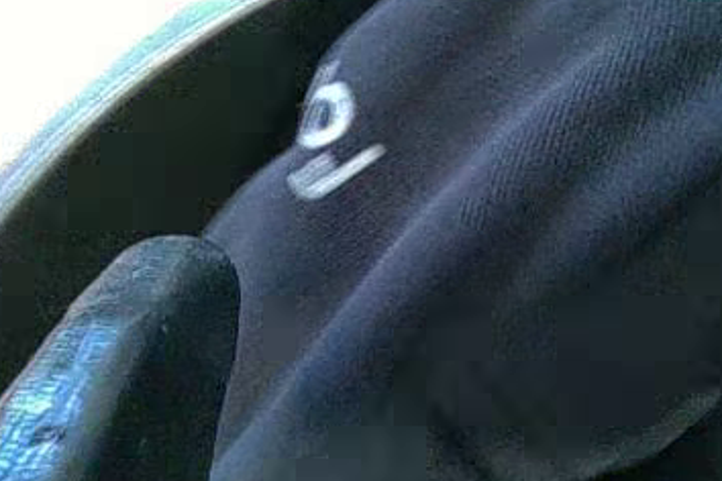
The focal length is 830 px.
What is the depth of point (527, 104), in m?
0.104
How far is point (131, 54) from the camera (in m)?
0.164
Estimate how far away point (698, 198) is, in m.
0.098
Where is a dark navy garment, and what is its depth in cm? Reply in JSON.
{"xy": [500, 249], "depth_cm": 10.0}
